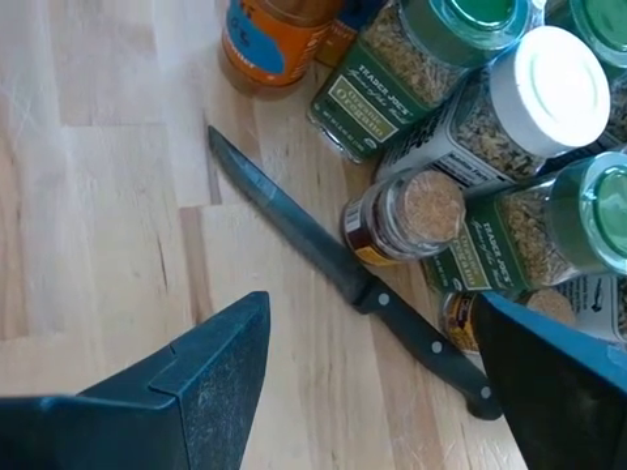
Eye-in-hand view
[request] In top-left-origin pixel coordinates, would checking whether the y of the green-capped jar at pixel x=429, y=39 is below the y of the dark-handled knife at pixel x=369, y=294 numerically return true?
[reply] yes
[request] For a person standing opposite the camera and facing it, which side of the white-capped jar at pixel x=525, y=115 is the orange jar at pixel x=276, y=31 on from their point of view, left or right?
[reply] right
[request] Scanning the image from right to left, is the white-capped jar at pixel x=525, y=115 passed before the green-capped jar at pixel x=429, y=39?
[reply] yes
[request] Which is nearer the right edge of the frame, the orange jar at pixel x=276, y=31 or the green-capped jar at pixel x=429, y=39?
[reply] the green-capped jar
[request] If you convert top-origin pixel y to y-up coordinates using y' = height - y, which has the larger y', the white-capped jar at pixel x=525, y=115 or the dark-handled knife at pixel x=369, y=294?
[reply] the white-capped jar
